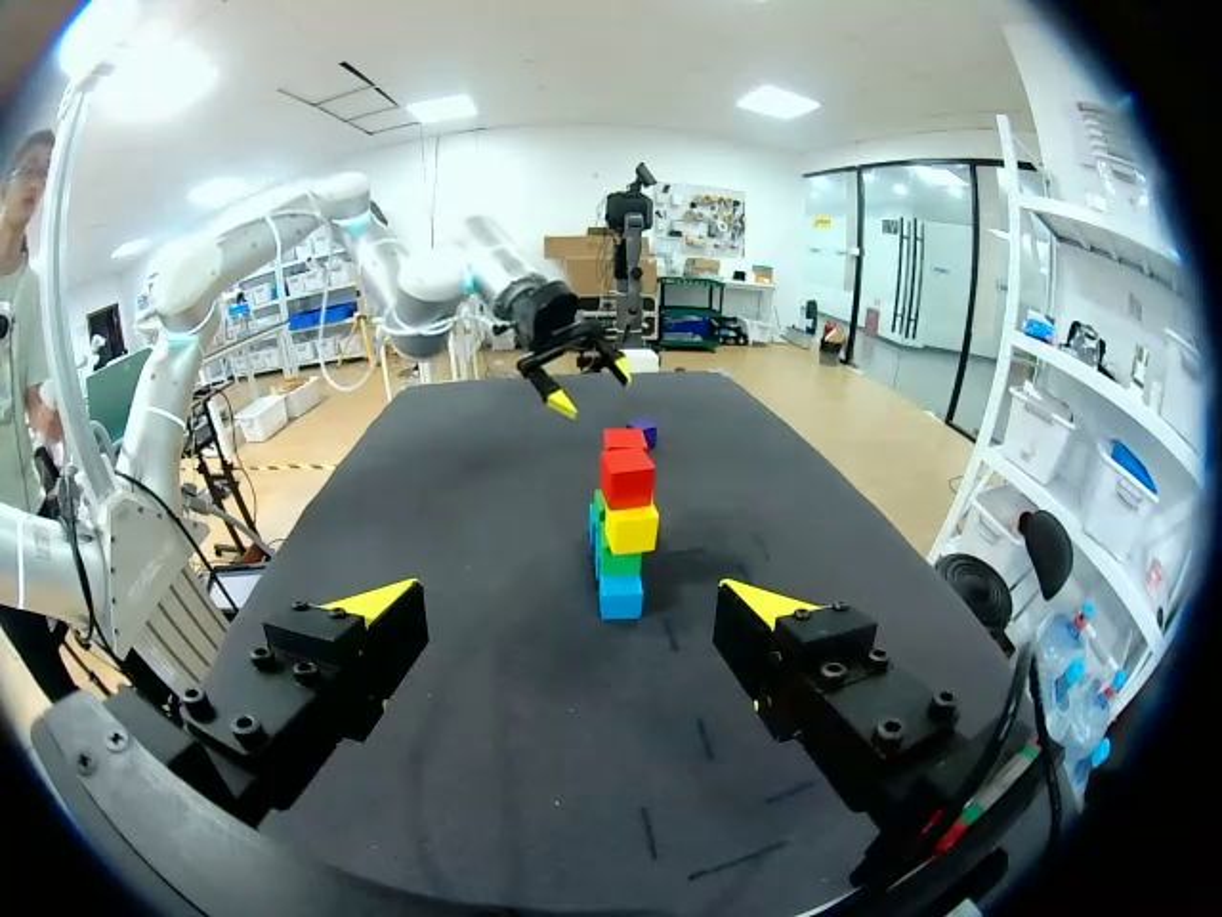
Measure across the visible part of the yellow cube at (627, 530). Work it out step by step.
Physical size: about 3.4 cm
Edges: (606, 532), (657, 528)
Size in the image = sqrt((657 - 606)^2 + (532 - 528)^2) = 51 px
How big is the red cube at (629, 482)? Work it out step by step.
Physical size: about 3.8 cm
Edges: (629, 449), (629, 507)
Size in the image = 507 - 449 = 58 px
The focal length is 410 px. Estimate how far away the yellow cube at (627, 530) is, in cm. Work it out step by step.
Distance = focal length * physical size / size in the image = 410 * 3.4 / 51 = 27.3 cm
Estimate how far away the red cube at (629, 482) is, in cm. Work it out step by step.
Distance = focal length * physical size / size in the image = 410 * 3.8 / 58 = 26.9 cm
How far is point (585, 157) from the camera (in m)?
3.515
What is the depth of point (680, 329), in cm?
407.0
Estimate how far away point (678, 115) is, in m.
3.071
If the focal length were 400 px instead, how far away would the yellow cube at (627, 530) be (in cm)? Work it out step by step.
Distance = focal length * physical size / size in the image = 400 * 3.4 / 51 = 26.7 cm
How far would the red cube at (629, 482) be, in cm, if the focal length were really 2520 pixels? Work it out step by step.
Distance = focal length * physical size / size in the image = 2520 * 3.8 / 58 = 165.1 cm
